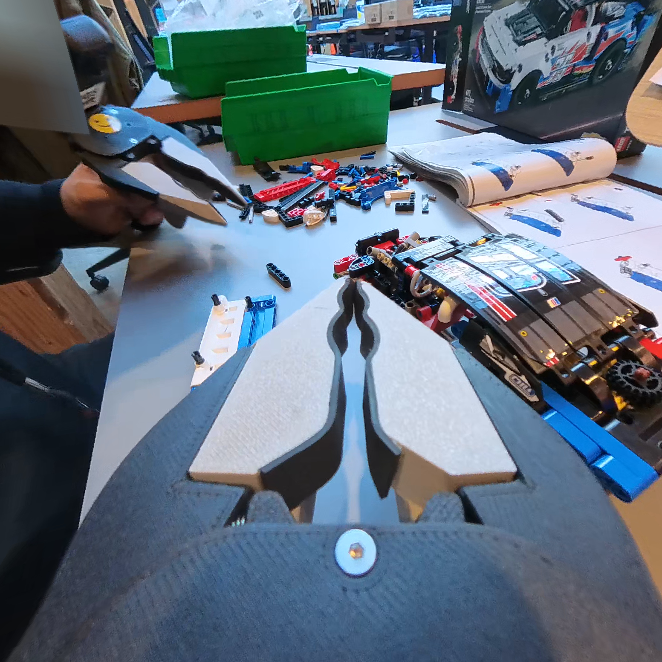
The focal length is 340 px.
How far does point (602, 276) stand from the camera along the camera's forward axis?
267 mm

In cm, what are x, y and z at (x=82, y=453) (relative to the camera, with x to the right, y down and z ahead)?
(-19.2, 9.5, 28.8)

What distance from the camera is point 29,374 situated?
29.7cm

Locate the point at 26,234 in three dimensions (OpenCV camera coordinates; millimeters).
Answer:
(-318, -103, 382)

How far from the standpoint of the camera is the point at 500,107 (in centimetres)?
61.1

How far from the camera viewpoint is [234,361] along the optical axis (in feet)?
0.306

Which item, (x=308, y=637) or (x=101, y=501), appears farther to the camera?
(x=101, y=501)

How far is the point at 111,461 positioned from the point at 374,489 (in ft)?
0.498

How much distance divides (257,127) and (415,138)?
0.287 m

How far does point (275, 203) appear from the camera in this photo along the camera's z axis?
467 millimetres

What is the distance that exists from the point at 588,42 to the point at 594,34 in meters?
0.010

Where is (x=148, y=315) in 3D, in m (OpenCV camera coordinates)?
(-0.157, -0.014, 0.311)

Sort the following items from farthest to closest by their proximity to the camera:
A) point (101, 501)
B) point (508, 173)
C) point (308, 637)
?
1. point (508, 173)
2. point (101, 501)
3. point (308, 637)

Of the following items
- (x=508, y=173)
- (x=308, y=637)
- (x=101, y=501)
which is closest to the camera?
(x=308, y=637)

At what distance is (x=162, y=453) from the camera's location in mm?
72

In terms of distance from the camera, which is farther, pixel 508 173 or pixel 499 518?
pixel 508 173

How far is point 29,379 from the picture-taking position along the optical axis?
29.1 centimetres

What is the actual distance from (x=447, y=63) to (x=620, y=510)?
87.4 centimetres

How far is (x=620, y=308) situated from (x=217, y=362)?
0.238 metres

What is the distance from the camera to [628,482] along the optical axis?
0.388 ft

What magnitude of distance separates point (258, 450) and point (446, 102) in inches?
36.19

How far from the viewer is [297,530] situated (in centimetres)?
5.4
